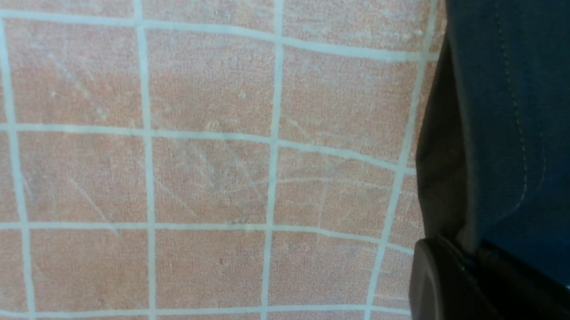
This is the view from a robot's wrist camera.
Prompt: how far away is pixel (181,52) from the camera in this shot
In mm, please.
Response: Approx. 155 mm.

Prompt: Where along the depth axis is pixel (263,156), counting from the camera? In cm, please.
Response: Approx. 17.2 cm.

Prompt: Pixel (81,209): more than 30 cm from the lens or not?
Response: No.

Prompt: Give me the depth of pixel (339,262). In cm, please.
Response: Approx. 19.0 cm.

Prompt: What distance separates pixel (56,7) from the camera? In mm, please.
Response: Approx. 148 mm.

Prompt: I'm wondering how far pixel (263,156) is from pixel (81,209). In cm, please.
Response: Approx. 7.6 cm.

